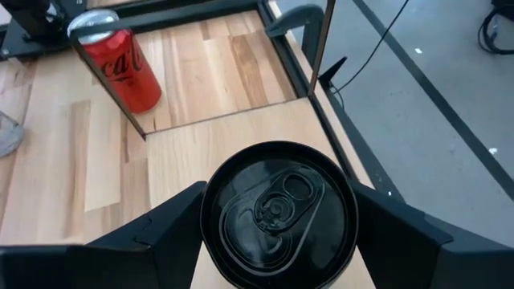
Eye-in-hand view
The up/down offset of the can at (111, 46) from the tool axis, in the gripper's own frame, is 2 inches up.
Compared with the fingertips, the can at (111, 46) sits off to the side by 7 inches left.
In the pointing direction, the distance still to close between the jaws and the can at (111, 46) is 8 inches.
